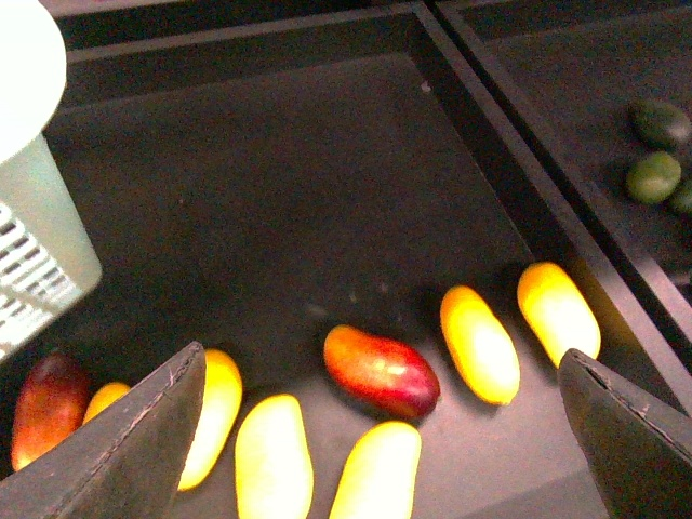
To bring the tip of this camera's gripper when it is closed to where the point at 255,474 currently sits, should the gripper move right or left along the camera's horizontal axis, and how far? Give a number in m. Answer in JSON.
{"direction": "left", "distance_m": 0.082}

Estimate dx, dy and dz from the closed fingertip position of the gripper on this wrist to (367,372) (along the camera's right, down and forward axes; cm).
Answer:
(1.1, 7.7, 29.6)

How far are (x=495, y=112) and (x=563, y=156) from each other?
0.342 ft

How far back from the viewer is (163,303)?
47.9 cm

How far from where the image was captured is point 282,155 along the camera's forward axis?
60.1cm

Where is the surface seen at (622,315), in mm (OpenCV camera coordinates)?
(276, 50, 428)

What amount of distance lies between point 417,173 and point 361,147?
9.0 centimetres

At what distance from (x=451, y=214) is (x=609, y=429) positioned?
0.496 meters

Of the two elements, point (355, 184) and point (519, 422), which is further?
point (355, 184)

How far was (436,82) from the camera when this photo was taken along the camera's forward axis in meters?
0.661

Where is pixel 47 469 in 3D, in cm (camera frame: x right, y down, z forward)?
(-4.4, 3.0, 6.2)

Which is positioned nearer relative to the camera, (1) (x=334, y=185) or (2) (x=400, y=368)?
(2) (x=400, y=368)

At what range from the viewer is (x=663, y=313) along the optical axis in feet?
1.416

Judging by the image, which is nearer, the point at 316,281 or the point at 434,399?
the point at 434,399

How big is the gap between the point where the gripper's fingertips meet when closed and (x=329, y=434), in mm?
336

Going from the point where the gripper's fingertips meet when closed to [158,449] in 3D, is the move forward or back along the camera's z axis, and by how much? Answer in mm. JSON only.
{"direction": "back", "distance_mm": 22}

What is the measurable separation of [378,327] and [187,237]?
258 millimetres

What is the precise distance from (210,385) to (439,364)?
0.750 ft

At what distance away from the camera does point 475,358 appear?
41.8cm

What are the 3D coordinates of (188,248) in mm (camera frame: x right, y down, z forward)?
(-190, -20, 519)

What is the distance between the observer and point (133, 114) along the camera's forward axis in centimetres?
62.8

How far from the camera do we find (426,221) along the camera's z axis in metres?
0.554

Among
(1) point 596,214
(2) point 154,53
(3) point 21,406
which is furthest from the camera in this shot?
(2) point 154,53

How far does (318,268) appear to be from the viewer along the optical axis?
50.9 centimetres

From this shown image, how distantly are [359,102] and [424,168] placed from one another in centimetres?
15.9

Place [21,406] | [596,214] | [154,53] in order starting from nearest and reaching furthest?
[21,406] → [596,214] → [154,53]

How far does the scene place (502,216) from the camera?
22.20 inches
